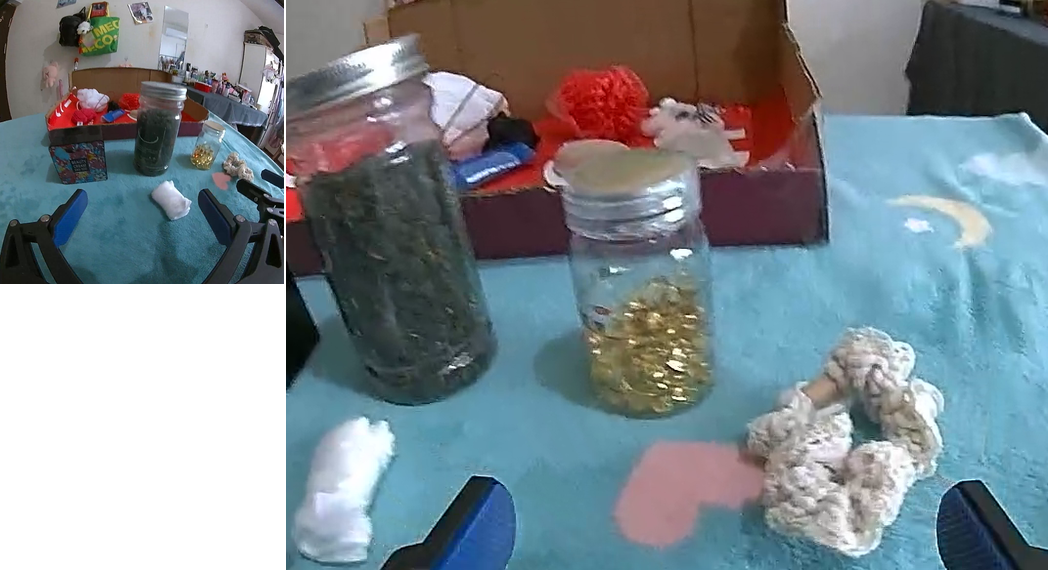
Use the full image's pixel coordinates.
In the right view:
**Question:** Between the pink heart at pixel (684, 488) and the cream knitted scrunchie at pixel (845, 454), which is further from where the shot was taken?
**Answer:** pink heart

